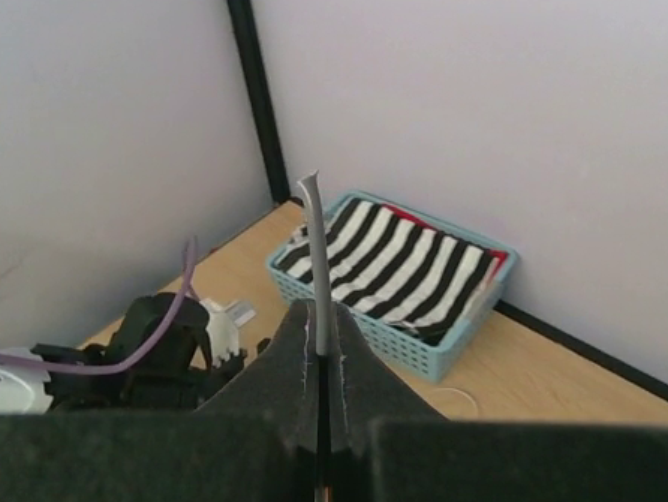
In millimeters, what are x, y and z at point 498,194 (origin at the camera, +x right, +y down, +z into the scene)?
(212, -74, 756)

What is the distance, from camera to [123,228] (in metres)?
0.925

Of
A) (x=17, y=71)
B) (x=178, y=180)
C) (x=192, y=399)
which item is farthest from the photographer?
(x=178, y=180)

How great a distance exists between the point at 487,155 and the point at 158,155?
0.501 meters

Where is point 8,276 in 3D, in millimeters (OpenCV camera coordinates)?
(-456, 36, 822)

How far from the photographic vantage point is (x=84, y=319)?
94.3 centimetres

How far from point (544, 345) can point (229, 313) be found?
0.417m

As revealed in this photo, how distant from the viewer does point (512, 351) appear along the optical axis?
776 millimetres

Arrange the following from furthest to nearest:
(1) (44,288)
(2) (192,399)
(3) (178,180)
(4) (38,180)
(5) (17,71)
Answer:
(3) (178,180) > (1) (44,288) > (4) (38,180) > (5) (17,71) > (2) (192,399)

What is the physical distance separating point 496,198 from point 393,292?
186 mm

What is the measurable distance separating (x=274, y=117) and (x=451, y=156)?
0.370 meters

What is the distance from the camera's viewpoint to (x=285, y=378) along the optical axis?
9.3cm

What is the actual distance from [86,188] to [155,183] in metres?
0.112

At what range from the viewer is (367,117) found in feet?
2.787

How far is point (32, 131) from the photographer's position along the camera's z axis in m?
0.763

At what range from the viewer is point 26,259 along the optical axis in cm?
83.0

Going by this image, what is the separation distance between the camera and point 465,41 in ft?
2.155

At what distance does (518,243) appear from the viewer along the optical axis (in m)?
0.782

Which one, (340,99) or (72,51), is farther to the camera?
(340,99)

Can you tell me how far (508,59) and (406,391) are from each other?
61.6 cm

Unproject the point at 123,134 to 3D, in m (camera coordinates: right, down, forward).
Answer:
(-0.307, -0.171, 0.858)

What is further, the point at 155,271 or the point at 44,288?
the point at 155,271

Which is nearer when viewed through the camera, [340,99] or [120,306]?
[340,99]
